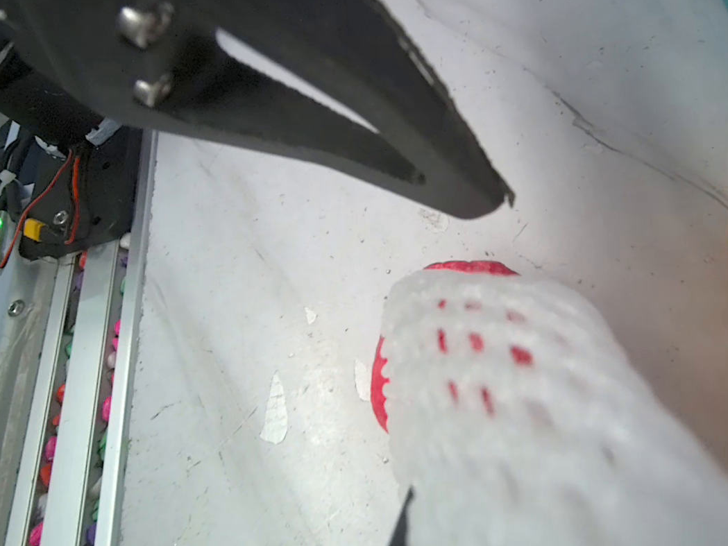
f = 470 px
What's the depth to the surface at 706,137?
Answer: 208 mm
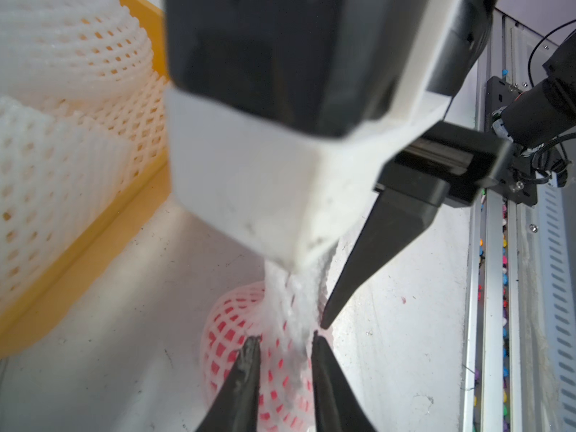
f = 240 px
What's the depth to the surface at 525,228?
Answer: 290 mm
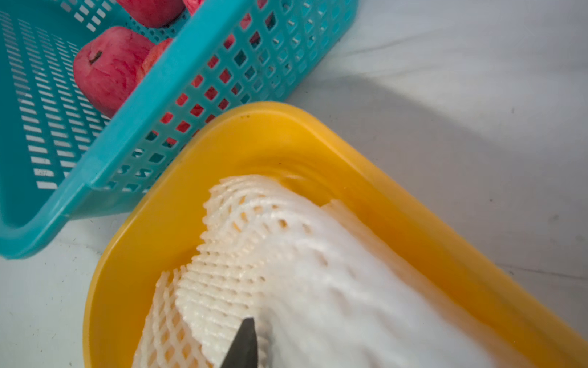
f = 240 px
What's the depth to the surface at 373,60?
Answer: 171 mm
